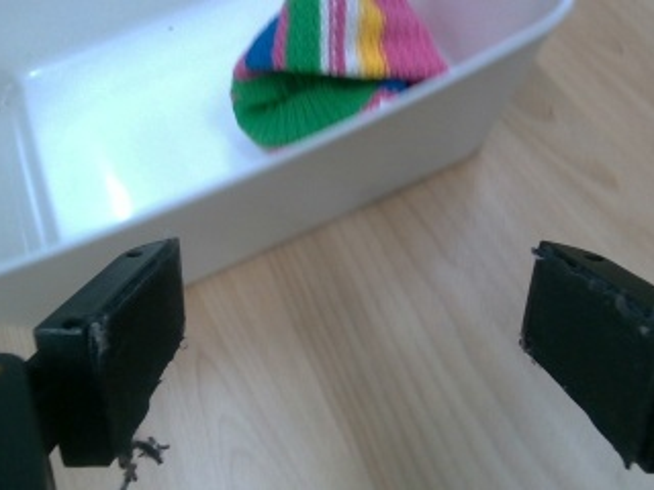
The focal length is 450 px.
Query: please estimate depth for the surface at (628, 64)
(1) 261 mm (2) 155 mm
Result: 1
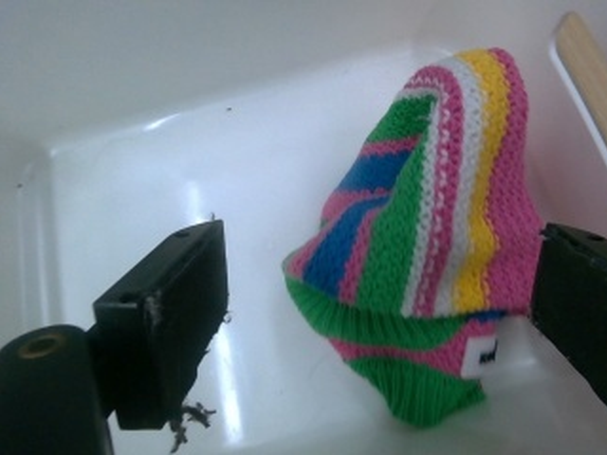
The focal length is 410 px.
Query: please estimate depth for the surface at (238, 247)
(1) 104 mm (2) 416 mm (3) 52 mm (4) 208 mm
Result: 4
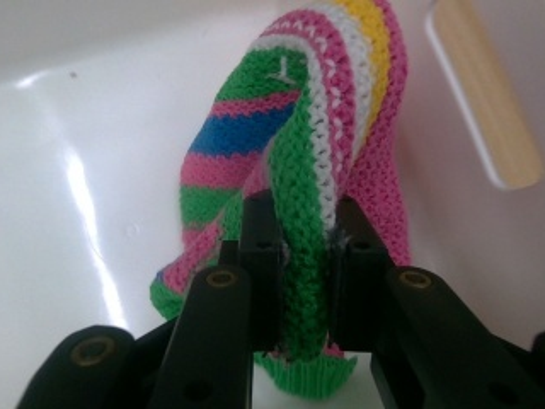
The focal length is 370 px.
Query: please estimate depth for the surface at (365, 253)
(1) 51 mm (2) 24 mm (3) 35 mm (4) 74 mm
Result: 4
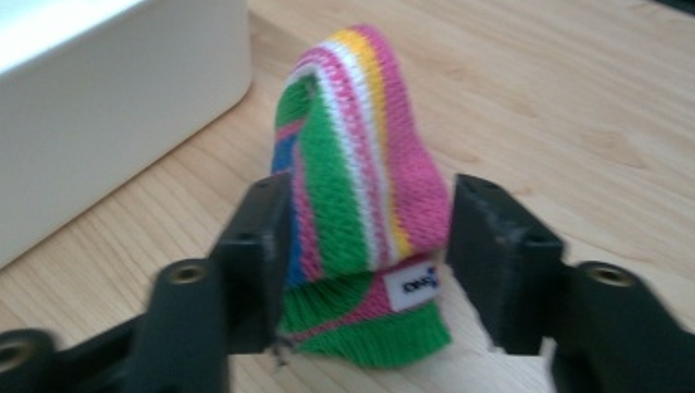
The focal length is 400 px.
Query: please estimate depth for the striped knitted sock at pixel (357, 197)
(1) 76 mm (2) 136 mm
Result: 2
